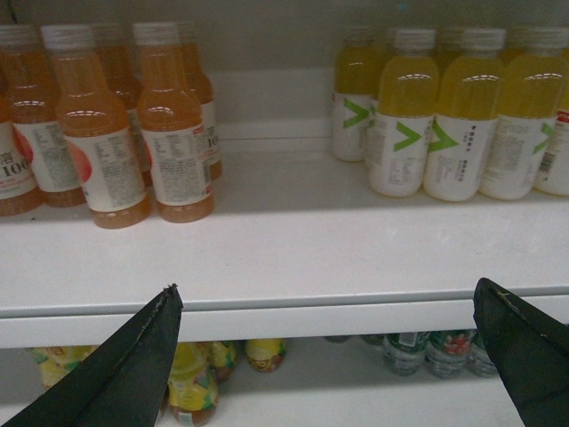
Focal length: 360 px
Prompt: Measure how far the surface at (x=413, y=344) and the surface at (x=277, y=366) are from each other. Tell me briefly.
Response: The distance separating the surface at (x=413, y=344) and the surface at (x=277, y=366) is roughly 208 millimeters.

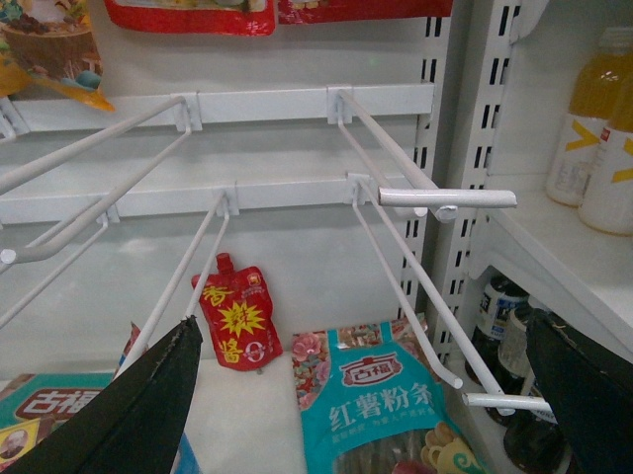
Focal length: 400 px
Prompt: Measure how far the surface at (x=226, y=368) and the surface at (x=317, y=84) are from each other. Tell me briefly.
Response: The distance separating the surface at (x=226, y=368) and the surface at (x=317, y=84) is roughly 398 millimeters.

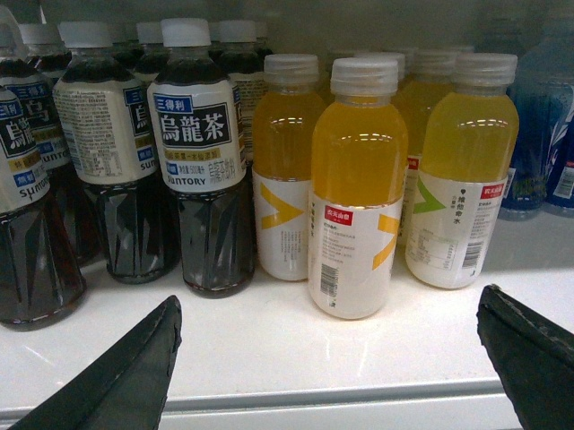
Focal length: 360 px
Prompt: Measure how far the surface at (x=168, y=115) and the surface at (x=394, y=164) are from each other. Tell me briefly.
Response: The distance separating the surface at (x=168, y=115) and the surface at (x=394, y=164) is roughly 149 millimeters.

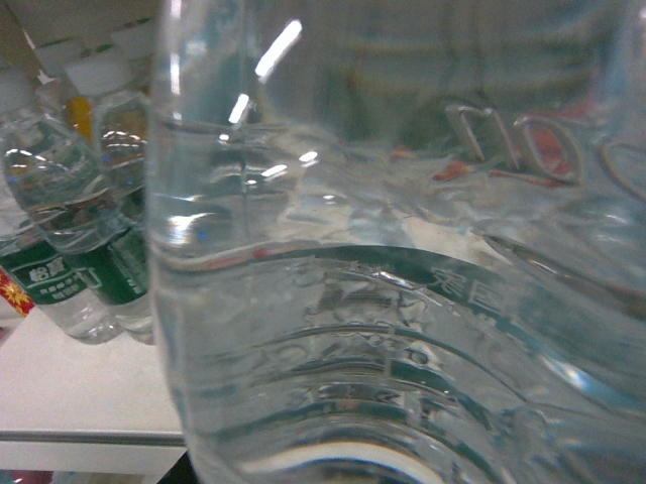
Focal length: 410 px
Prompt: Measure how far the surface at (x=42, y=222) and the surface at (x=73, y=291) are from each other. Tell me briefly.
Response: The distance separating the surface at (x=42, y=222) and the surface at (x=73, y=291) is roughly 84 millimeters.

